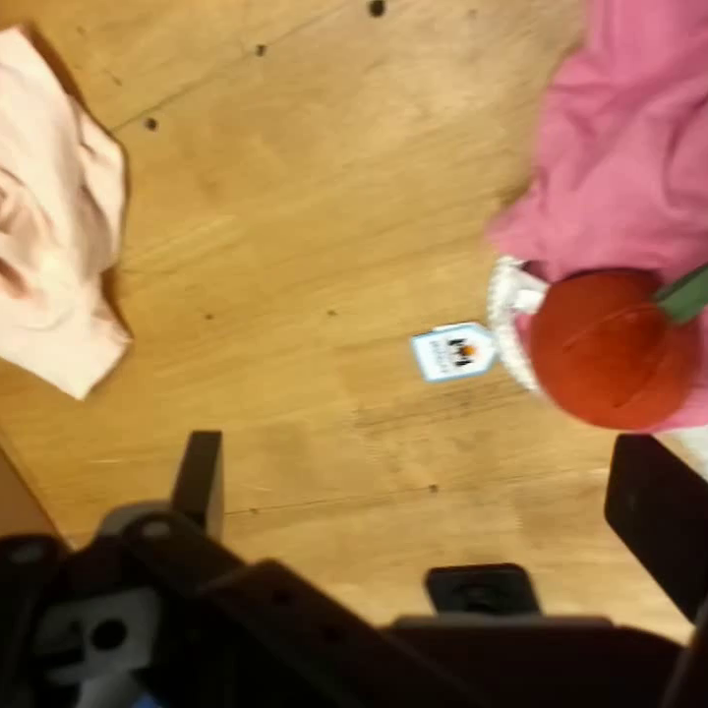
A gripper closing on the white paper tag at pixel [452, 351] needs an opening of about fifty millimetres.
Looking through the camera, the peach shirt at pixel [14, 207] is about four hundred seventy millimetres away.
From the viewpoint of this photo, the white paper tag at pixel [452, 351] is four hundred forty-nine millimetres away.
